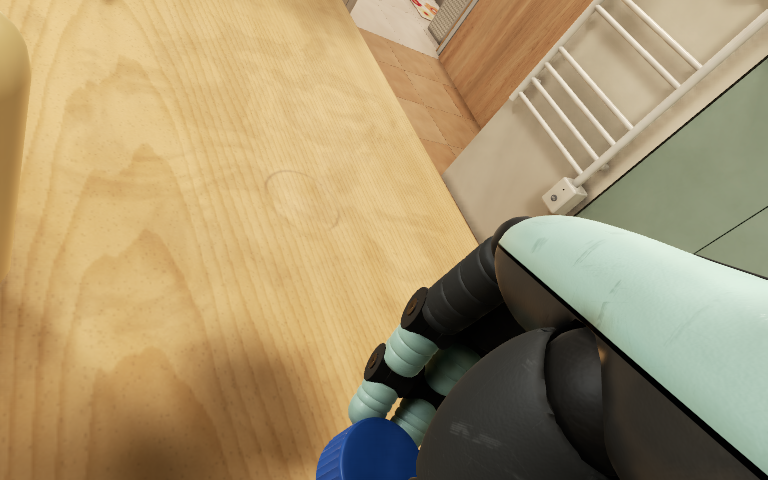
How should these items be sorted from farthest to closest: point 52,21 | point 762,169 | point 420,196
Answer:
point 762,169, point 420,196, point 52,21

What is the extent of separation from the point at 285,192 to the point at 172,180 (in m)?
0.09

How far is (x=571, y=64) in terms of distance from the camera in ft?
5.66

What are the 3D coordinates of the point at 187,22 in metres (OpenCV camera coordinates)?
(-0.188, -0.208, 0.464)

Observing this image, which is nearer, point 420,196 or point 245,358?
point 245,358

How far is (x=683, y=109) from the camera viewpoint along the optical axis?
1499 millimetres

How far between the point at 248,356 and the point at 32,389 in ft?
0.34

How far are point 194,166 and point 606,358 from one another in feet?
1.11

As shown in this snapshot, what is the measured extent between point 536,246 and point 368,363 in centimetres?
9.3

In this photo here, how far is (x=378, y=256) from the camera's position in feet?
1.32

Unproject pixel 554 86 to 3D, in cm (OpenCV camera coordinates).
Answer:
(65.2, -58.7, 185.0)

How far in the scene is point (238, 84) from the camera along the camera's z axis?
17.56 inches

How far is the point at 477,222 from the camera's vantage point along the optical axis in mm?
2111

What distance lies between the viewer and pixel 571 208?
1.76 meters

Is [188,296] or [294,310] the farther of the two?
[294,310]

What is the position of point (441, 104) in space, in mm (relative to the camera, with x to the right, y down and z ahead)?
(338, -797, 2847)

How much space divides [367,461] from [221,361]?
0.485 feet

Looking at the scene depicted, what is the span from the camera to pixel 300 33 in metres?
0.58

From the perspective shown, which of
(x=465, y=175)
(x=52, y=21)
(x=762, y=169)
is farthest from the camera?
(x=465, y=175)

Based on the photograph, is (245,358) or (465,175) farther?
(465,175)

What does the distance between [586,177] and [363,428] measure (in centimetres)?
168.2

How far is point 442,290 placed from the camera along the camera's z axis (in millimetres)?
146

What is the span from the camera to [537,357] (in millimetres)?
75
